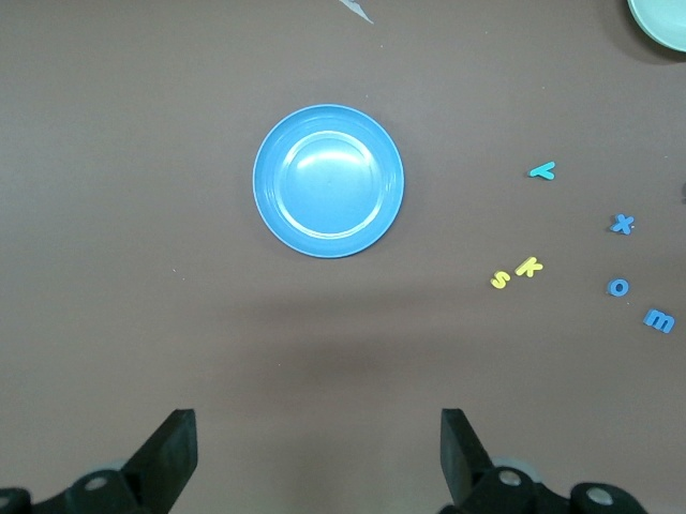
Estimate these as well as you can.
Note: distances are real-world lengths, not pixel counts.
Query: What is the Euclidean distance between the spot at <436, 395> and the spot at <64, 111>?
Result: It comes to 65 centimeters.
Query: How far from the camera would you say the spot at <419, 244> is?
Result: I'd estimate 57 centimeters.
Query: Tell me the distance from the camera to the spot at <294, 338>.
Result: 60 centimeters or so.
